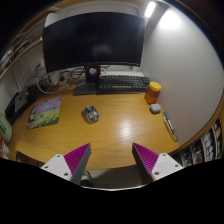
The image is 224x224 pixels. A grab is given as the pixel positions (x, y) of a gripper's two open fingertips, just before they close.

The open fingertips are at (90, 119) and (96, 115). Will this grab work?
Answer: No

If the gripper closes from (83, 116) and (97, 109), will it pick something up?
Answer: Yes

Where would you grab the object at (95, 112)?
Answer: [[84, 118], [98, 111]]

